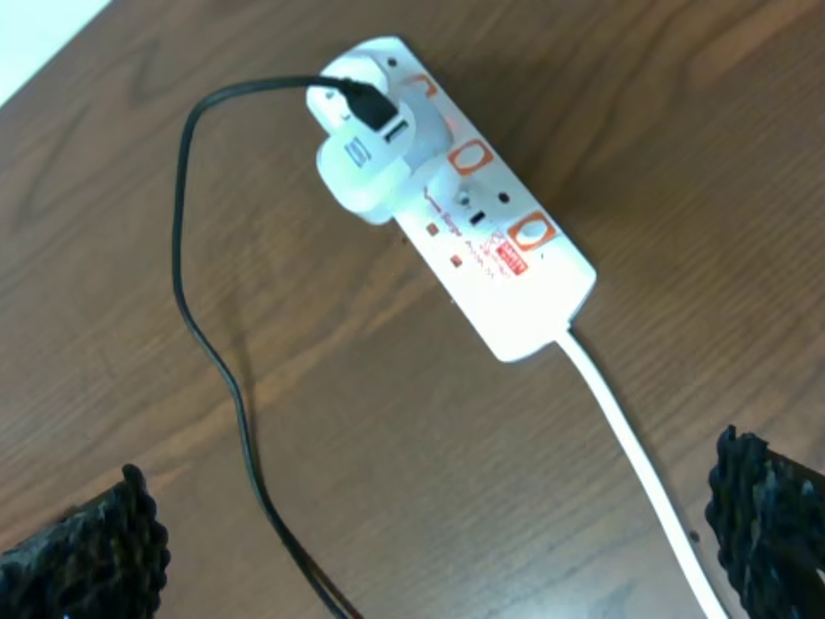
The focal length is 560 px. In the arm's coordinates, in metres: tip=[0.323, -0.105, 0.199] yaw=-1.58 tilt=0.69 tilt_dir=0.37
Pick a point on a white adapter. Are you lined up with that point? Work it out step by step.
White adapter: at (418, 172)
Going straight down, the gripper lands at: (535, 453)
Gap right in the image ≈ -0.048 m
Gap up in the image ≈ 0.141 m
Image right, in the arm's axes = (cos(yaw), sin(yaw)) = (cos(-1.58), sin(-1.58)) = (-0.009, -1.000)
Image up, in the arm's axes = (-sin(yaw), cos(yaw)) = (1.000, -0.009)
Move = gap right * image right + gap up * image up = -0.048 * (-0.009, -1.000) + 0.141 * (1.000, -0.009) = (0.141, 0.047) m
Target = tip + move = (0.323, -0.105) + (0.141, 0.047) = (0.464, -0.058) m
Length of the move = sqrt(0.141^2 + 0.047^2) = 0.149 m
Lined up (within 0.02 m)? 0.149 >= 0.02, so no
